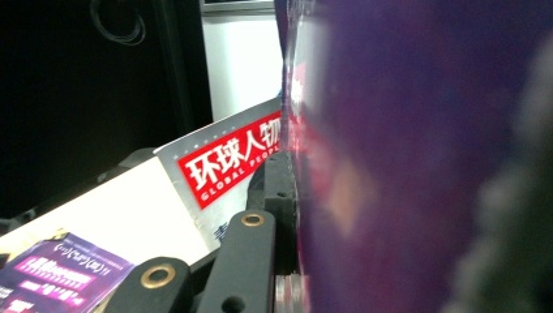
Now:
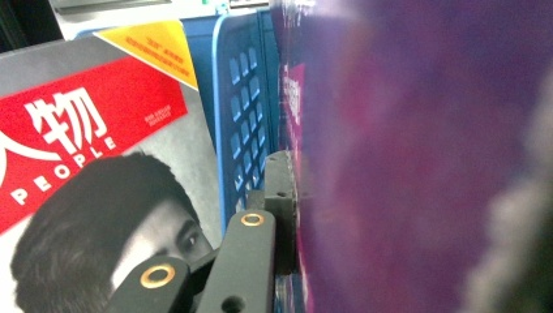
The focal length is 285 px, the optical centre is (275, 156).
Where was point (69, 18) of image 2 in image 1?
[208, 20]
